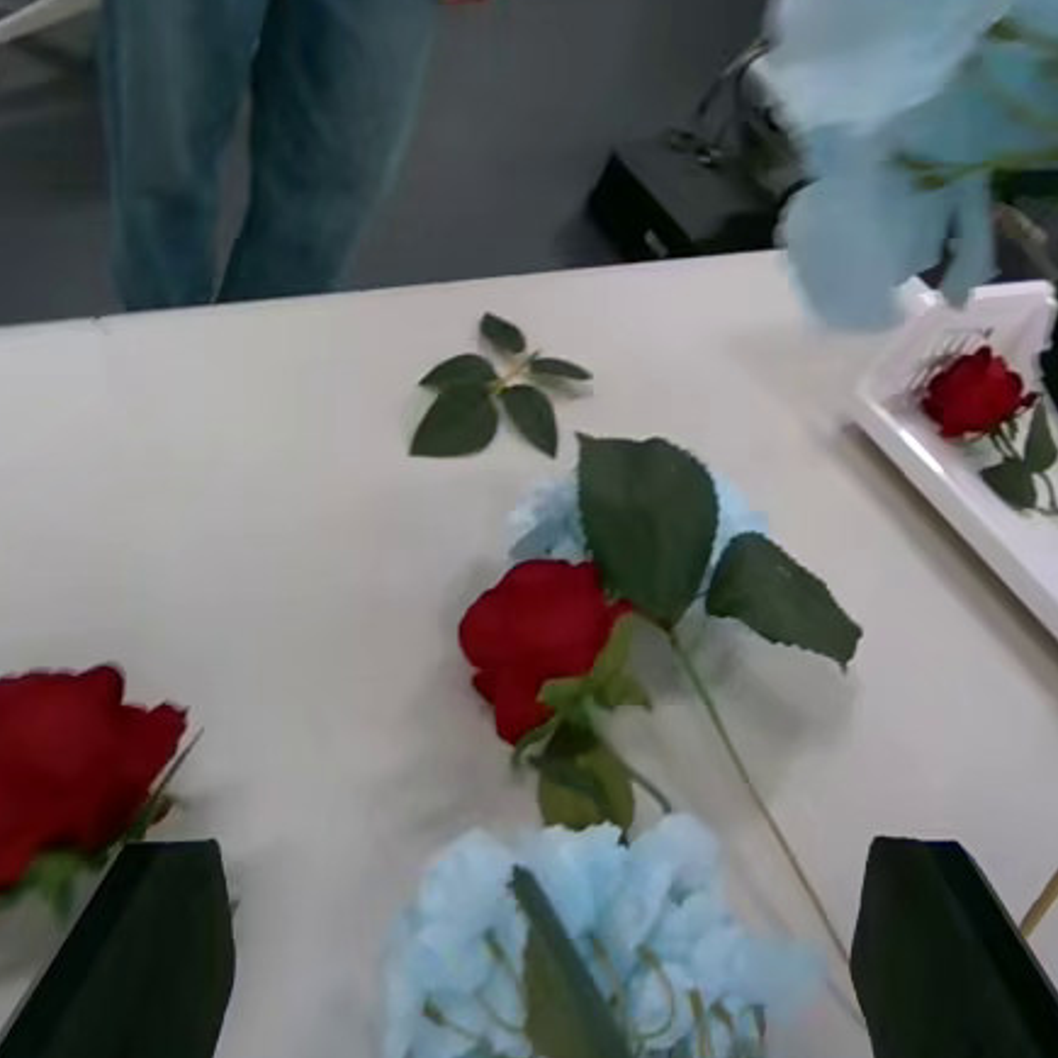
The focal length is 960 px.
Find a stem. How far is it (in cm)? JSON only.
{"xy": [687, 662], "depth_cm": 52.4}
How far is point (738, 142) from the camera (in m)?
2.36
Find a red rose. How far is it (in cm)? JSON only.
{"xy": [536, 623], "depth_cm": 42.3}
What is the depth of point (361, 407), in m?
0.56
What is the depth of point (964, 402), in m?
0.81
